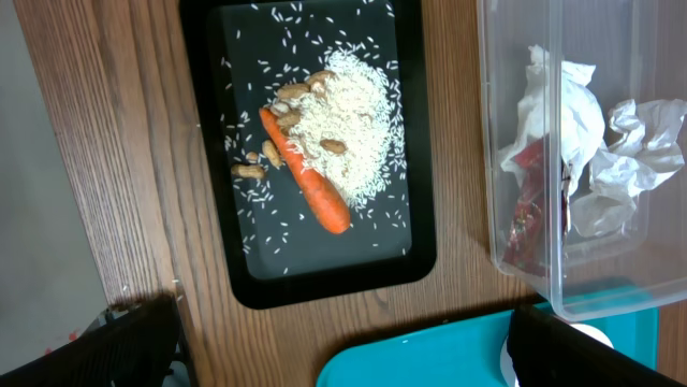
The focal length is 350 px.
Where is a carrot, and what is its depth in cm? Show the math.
Position in the image: (327, 205)
Edge pixels: (263, 109), (344, 230)
Span in pixels = √((344 - 263)² + (230 - 109)²) = 146 px
Real span ≈ 12.8 cm
Distance = focal length · real span / span in pixels = 350 · 12.8 / 146 = 30.7 cm
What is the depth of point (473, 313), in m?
0.388
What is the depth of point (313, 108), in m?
0.300
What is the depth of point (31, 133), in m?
0.280
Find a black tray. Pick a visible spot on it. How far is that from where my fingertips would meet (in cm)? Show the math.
Where the fingertips would meet: pixel (341, 318), depth ≈ 9.5 cm
Black tray: pixel (325, 264), depth ≈ 34.7 cm
Forward = object depth - fingertip depth = 34.7 - 9.5 = 25.2 cm
Right of the fingertips ≈ -1.8 cm
Down from the fingertips ≈ 3.6 cm
Total distance = √(forward² + right² + down²) = √(25.2² + (-1.8)² + 3.6²) = 25.5 cm
